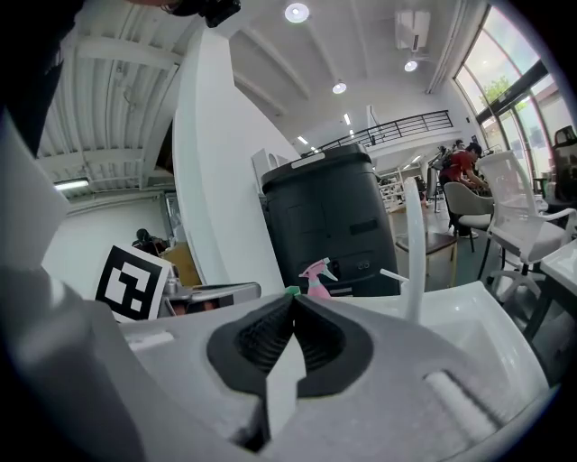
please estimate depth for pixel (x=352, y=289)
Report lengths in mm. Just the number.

541

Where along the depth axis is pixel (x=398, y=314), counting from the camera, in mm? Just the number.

285

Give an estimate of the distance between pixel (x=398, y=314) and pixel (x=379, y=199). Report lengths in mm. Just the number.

426

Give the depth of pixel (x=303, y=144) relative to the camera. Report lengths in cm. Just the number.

566.7

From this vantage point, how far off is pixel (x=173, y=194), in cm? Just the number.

166.9

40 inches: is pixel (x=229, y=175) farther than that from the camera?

Nope

